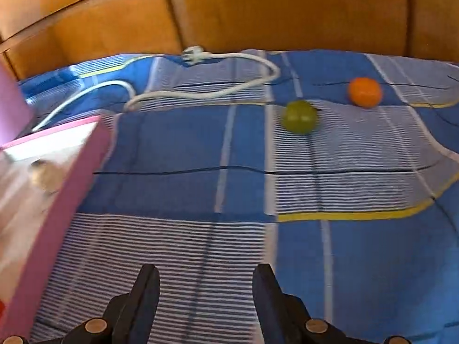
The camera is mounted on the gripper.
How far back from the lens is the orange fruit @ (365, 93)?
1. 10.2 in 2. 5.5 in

1

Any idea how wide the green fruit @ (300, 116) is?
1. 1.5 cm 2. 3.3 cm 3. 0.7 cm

2

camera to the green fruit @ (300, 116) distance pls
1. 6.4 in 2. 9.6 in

2

